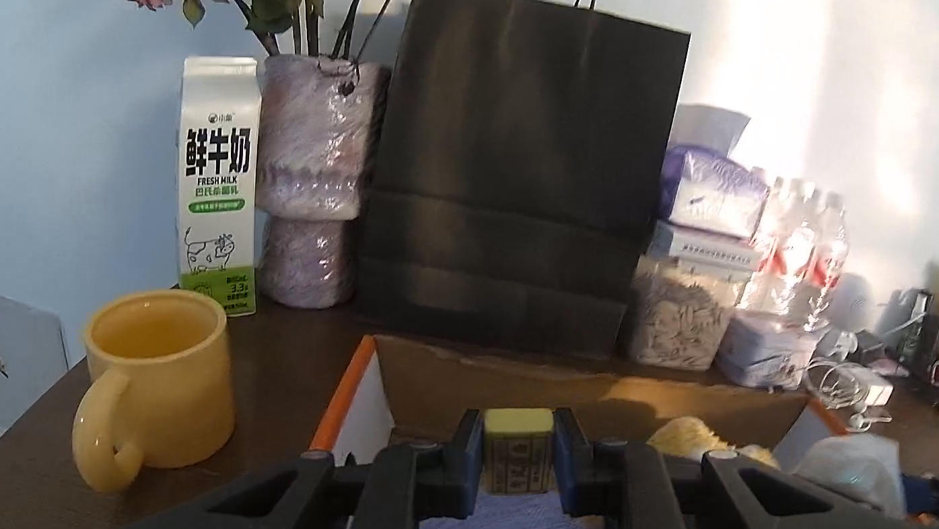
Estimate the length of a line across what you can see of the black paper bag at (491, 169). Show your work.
True size ≈ 25.8 cm
Endpoints: (377, 148), (658, 201)
Size in pixels = √((658 − 377)² + (201 − 148)²) = 286 px
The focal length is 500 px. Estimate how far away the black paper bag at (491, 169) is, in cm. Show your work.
Depth = focal length × true size ÷ size in pixels = 500 × 25.8 ÷ 286 = 45.1 cm
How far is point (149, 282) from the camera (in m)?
0.551
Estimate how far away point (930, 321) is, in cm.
60.8
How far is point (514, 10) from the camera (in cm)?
39.7
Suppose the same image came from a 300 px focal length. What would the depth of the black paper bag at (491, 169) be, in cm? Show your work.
Depth = focal length × true size ÷ size in pixels = 300 × 25.8 ÷ 286 = 27.1 cm
